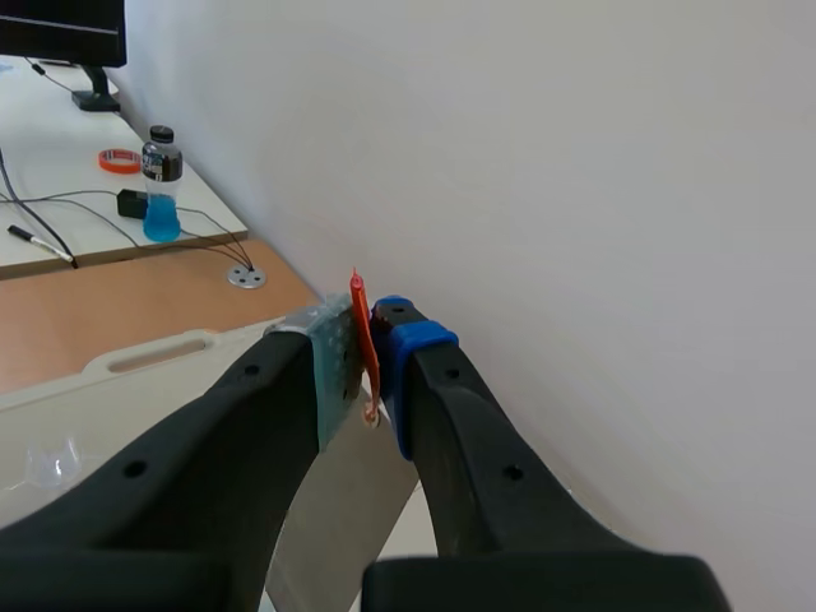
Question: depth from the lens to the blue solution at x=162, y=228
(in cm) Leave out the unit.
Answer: 99.2

